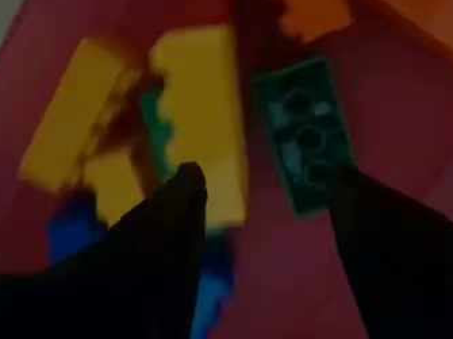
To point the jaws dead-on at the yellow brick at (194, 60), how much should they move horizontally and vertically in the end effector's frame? left 2.2cm; up 2.3cm
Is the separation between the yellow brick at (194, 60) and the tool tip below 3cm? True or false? false
